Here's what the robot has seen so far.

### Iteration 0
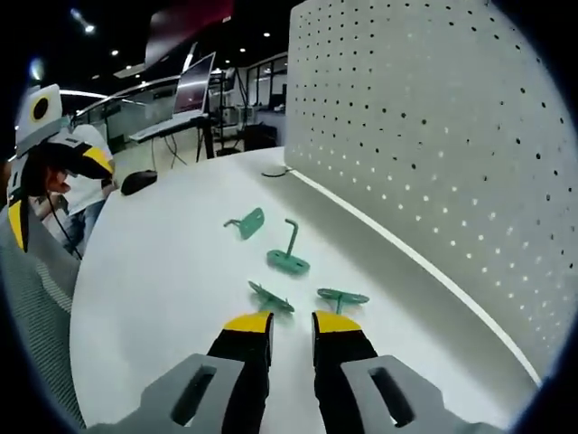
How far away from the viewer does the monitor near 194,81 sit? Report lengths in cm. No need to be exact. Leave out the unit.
50
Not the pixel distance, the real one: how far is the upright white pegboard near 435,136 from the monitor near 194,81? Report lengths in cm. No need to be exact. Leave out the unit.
78

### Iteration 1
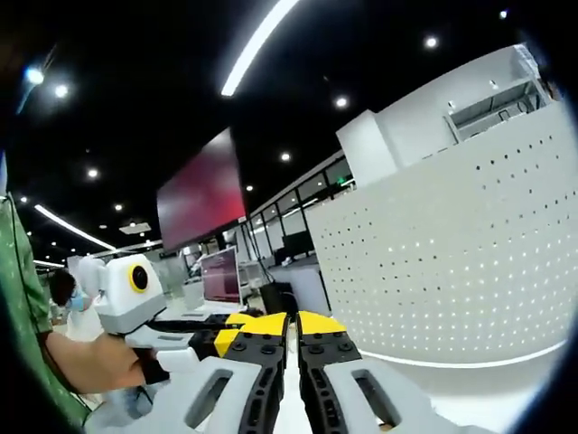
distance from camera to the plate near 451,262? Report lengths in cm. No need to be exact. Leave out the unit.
20
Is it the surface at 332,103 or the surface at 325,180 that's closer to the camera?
surface at 332,103

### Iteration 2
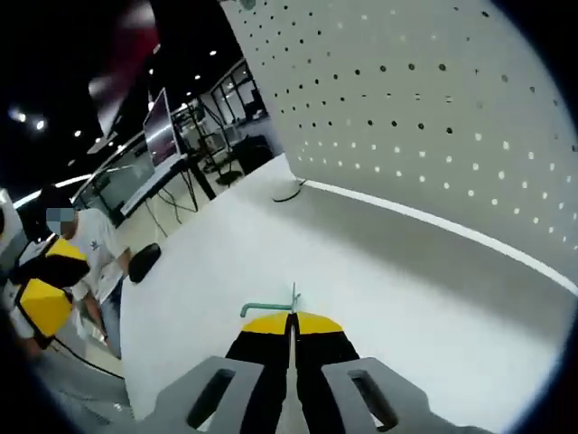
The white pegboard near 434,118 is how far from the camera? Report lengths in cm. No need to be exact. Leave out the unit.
10
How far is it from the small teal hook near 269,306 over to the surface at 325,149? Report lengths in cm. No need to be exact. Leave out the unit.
19
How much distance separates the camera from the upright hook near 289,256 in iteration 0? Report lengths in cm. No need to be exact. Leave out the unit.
19
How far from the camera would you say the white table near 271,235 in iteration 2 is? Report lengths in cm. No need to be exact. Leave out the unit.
24
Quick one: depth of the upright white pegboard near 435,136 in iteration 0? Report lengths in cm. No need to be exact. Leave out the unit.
13
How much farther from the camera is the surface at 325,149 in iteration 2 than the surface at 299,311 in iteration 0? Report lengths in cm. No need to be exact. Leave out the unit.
8
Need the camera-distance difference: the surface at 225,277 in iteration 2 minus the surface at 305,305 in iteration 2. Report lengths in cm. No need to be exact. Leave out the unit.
6
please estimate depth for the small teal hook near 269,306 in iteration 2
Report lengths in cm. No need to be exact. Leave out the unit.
16
